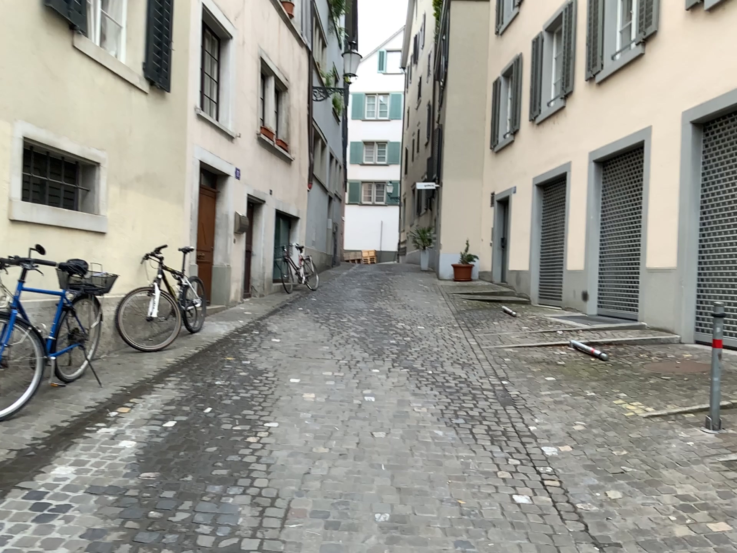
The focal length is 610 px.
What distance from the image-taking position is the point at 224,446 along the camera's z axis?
3711mm

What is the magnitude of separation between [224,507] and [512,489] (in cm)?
149

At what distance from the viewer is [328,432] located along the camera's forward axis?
13.3 feet

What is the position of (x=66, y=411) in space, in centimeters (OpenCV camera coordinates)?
(-202, 92, 418)

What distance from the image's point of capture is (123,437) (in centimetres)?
378

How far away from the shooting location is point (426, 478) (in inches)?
133

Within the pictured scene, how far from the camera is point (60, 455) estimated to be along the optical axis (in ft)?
11.4

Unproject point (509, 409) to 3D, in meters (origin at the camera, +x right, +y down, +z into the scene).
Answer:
(1.13, 1.01, 4.70)

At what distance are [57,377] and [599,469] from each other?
13.3 feet

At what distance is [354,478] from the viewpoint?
3330 mm

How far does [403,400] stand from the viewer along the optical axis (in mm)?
4891

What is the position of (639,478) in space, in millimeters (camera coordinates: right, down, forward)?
(1532, 1115, 3398)

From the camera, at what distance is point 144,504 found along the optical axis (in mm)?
2922

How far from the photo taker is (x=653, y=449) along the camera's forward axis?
3793 mm
